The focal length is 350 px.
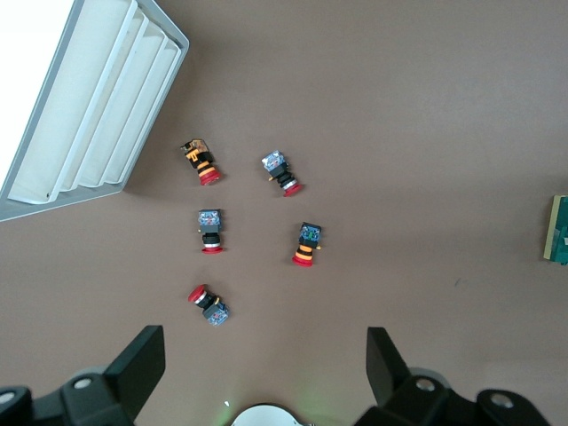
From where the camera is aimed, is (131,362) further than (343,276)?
No

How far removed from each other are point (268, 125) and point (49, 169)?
1.103 ft

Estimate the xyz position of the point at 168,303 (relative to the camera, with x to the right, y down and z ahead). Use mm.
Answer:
(-230, 167, 665)

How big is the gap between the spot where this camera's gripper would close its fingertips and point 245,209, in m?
0.476

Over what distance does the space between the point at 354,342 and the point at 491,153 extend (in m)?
0.436

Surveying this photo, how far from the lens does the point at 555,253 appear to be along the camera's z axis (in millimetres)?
625

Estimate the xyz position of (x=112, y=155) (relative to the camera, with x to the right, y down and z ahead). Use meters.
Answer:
(-0.272, -0.095, 0.534)

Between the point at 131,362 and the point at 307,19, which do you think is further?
the point at 307,19

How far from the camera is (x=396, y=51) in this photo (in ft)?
1.900

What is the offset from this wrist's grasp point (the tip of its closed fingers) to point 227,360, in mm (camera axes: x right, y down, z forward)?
(-109, 228, 526)

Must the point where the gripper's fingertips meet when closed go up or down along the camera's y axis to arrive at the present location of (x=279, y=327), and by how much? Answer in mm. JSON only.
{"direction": "down", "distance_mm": 154}

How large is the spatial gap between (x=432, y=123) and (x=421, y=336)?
411mm

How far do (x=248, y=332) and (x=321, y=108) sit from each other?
1.459ft

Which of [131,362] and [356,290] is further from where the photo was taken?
[356,290]

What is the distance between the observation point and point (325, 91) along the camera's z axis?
591mm

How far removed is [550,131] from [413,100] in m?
0.255

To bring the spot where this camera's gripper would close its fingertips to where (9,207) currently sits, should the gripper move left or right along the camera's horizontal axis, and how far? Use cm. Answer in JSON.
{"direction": "left", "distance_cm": 28.6}

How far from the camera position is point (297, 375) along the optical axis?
69.7 cm

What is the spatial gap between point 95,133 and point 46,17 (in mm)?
165

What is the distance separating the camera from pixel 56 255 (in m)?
0.645

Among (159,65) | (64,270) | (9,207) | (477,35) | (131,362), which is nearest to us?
(131,362)

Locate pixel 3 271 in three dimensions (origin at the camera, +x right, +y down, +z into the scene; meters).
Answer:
(-0.539, 0.104, 0.650)

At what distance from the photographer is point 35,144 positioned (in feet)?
1.159

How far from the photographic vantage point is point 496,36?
1.887 feet

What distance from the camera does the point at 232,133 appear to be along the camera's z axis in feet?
1.983

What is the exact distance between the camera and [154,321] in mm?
672

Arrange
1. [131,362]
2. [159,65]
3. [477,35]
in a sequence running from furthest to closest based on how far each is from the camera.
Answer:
[477,35], [159,65], [131,362]
